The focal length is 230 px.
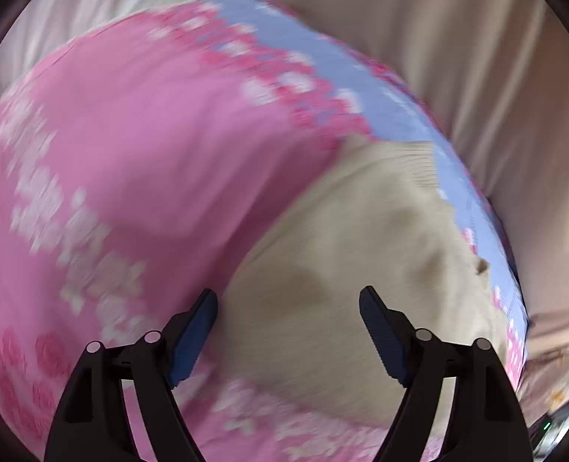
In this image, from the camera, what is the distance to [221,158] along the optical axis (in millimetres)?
169

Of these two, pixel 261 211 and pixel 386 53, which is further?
pixel 386 53

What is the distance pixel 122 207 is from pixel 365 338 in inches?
7.59

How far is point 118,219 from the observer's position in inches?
4.97

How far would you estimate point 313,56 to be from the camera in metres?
0.275

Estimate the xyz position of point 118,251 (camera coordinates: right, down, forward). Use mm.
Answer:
(-110, 14, 121)

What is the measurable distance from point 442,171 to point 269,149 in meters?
0.322

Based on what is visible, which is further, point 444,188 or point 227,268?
point 444,188

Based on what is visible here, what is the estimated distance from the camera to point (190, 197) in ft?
0.496

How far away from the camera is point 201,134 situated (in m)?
0.168

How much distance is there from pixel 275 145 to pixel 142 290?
0.158m

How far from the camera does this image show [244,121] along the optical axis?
187 millimetres

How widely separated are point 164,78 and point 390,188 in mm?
252

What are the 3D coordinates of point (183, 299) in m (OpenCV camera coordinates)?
(-0.064, 0.044, 0.131)

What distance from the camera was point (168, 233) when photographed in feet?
0.454

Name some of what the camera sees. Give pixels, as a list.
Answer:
- beige knitted garment (362, 246)

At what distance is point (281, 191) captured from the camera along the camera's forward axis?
181 millimetres

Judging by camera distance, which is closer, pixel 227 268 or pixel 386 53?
pixel 227 268
